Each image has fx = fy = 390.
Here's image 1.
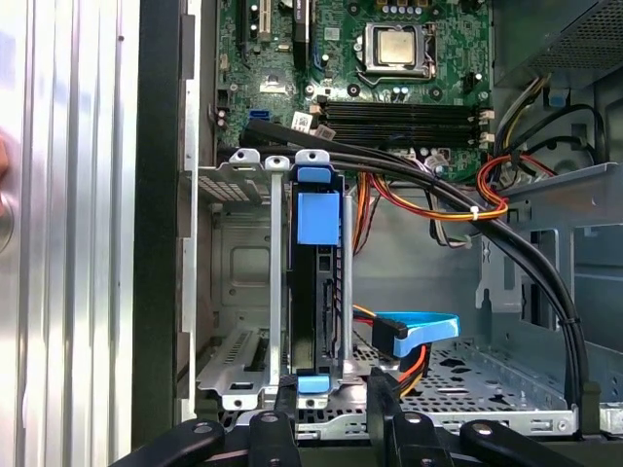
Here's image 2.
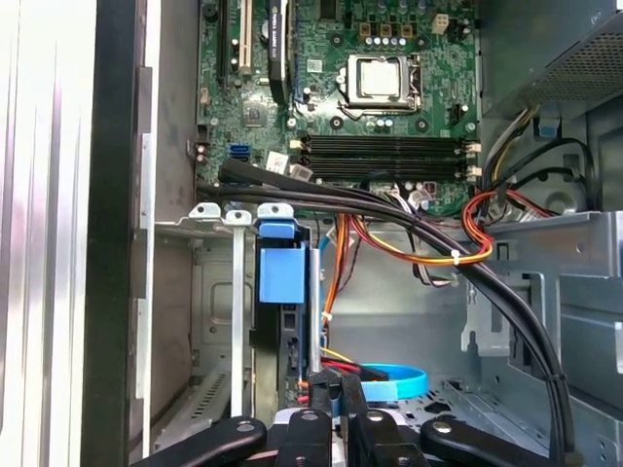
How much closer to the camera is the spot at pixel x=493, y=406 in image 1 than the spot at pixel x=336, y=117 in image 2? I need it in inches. 4.6 inches
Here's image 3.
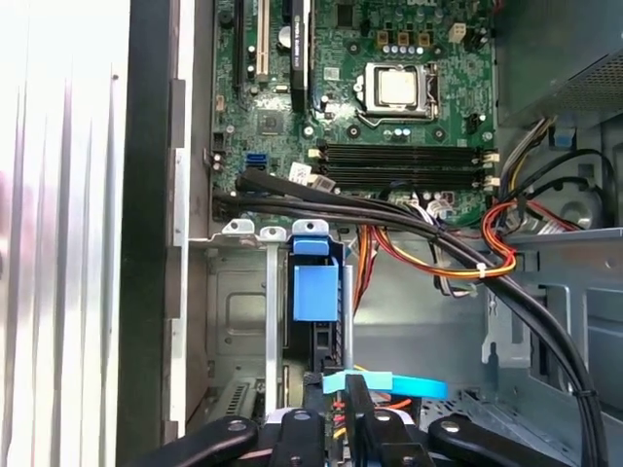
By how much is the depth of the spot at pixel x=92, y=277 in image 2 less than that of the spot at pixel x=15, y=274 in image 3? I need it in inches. 6.3 inches
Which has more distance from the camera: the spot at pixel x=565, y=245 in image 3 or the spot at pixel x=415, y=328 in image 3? the spot at pixel x=415, y=328 in image 3
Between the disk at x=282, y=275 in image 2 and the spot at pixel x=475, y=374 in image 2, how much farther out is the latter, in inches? roughly 6.1 inches
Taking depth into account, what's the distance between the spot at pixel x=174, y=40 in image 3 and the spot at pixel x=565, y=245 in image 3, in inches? roughly 10.2 inches
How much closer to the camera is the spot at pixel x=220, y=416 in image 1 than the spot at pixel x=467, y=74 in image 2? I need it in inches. 6.1 inches
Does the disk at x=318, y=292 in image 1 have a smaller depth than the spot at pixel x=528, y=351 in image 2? yes
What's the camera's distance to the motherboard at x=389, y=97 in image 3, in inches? roughly 13.0 inches
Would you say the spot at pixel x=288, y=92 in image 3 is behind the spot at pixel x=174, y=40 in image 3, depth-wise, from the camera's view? yes
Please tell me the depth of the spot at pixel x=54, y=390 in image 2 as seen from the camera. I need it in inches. roughly 13.1 inches
